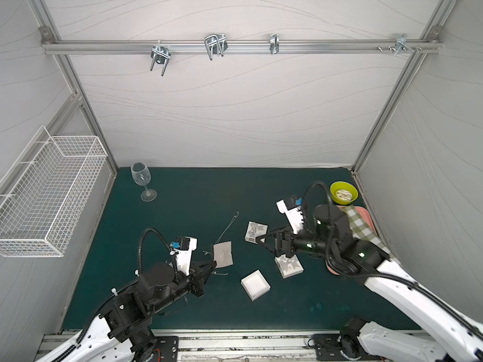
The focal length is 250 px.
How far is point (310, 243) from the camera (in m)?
0.606
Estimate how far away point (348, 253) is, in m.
0.539
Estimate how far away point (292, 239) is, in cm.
62.4
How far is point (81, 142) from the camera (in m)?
0.783
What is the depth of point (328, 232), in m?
0.549
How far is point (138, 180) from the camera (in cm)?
104.0
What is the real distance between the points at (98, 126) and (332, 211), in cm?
97.2
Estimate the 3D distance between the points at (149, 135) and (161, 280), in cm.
75.9
